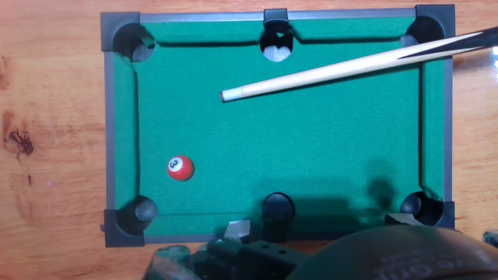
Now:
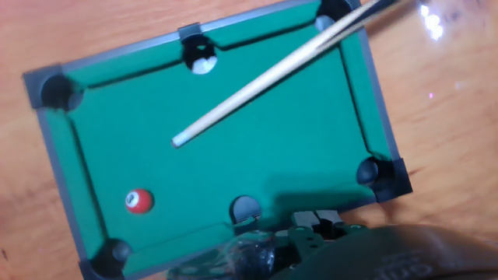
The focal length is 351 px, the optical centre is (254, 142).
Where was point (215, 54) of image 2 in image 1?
[292, 45]
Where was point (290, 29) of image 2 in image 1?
[376, 39]
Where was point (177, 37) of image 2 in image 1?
[261, 18]
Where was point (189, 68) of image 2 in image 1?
[262, 53]
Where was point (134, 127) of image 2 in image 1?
[193, 94]
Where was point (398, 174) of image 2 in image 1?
[445, 216]
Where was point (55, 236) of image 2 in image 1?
[84, 179]
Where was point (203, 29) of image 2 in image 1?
[289, 17]
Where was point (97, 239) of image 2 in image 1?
[129, 193]
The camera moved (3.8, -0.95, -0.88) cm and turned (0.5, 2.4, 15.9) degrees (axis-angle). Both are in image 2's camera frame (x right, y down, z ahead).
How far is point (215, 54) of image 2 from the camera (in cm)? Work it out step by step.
In image 1: (292, 45)
Lens distortion: small
With the camera's turn undone = (292, 45) rotated by (-0.5, -2.4, -15.9) degrees = (250, 44)
Shift in x = 250 - 215 = 35 px
Pixels from centre = 250 - 254 = -4 px
Depth = (focal length · move right - pixels from centre · move ahead) / shift = (351 · 3.8 - (-4) · (-0.88)) / 35 = (1333.8 - 3.52) / 35 = 1330.28 / 35 = 38.0 cm
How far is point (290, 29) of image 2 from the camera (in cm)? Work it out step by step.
In image 1: (376, 39)
Lens distortion: small
With the camera's turn undone = (376, 39) rotated by (-0.5, -2.4, -15.9) degrees = (328, 16)
Shift in x = 328 - 290 = 38 px
Pixels from centre = 328 - 254 = 74 px
Depth = (focal length · move right - pixels from centre · move ahead) / shift = (351 · 3.8 - 74 · (-0.88)) / 38 = (1333.8 - (-65.12)) / 38 = 1398.92 / 38 = 36.8 cm
